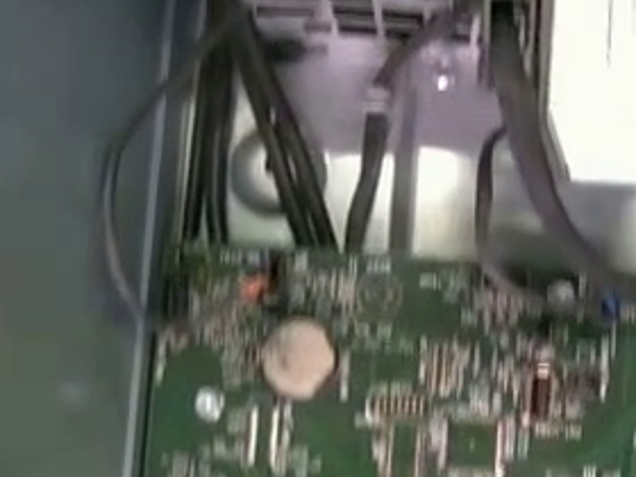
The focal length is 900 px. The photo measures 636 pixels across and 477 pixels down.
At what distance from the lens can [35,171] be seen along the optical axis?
0.18 meters

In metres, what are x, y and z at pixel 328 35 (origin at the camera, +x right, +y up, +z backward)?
(0.004, 0.058, -0.266)

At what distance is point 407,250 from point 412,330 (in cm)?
2.7

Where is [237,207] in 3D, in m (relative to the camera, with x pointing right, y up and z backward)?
(-0.023, 0.009, -0.275)

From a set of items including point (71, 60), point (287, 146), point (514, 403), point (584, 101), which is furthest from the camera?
point (287, 146)

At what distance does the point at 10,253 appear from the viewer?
175mm

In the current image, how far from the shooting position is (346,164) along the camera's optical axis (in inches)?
10.71

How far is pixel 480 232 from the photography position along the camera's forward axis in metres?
0.25

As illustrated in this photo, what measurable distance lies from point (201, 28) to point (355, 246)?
7.6cm

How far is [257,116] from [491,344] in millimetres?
94

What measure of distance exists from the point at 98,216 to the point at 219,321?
0.168 ft

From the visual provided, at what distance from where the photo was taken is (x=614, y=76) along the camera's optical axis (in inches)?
6.57

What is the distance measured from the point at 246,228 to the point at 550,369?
9.9 cm

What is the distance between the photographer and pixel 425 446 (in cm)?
24.3

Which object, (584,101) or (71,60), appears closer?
(584,101)

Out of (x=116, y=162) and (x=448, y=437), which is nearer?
(x=116, y=162)

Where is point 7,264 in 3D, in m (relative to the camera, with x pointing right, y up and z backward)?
(-0.056, -0.005, -0.174)

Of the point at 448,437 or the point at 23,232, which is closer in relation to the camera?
the point at 23,232

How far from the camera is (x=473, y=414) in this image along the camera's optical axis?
0.797 ft

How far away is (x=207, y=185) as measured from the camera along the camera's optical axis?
27.4 cm

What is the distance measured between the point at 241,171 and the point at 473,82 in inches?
2.90

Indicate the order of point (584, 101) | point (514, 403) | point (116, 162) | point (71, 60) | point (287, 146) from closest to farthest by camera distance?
point (584, 101), point (71, 60), point (116, 162), point (514, 403), point (287, 146)

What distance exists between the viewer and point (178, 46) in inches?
10.22
